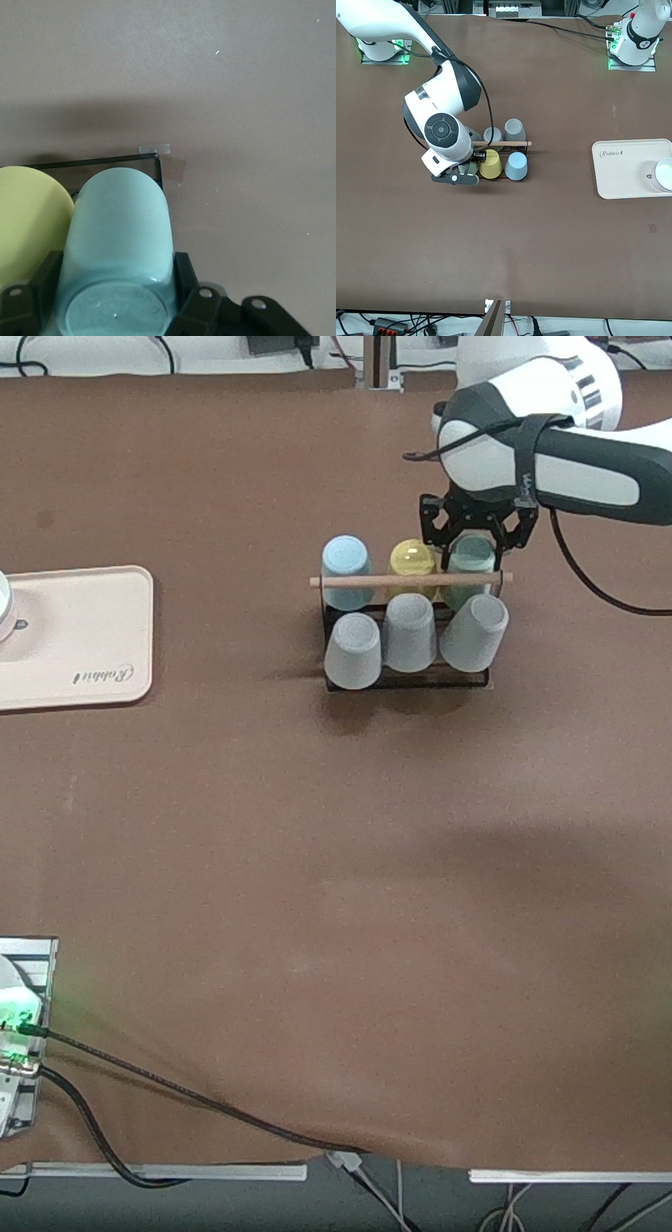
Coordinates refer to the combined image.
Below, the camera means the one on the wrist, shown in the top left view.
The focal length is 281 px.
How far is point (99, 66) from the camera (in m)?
0.249
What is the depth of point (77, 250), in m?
0.128
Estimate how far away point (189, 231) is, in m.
0.302
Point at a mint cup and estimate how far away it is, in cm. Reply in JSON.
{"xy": [117, 241], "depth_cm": 12.6}
